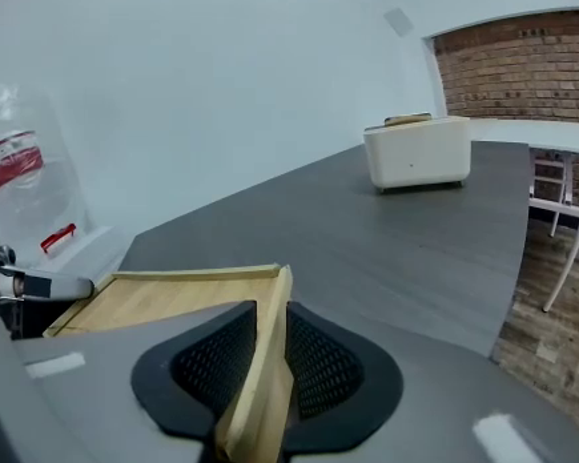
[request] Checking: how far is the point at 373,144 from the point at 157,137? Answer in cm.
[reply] Around 66.1 cm.
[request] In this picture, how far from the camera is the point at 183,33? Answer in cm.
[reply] Looks like 46.9 cm.
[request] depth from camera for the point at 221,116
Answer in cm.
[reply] Its depth is about 64.5 cm.
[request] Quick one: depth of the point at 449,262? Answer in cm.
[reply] 19.5 cm from the camera.
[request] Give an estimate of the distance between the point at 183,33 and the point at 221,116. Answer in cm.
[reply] They're about 36.2 cm apart.
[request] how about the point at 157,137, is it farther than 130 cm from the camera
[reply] Nope
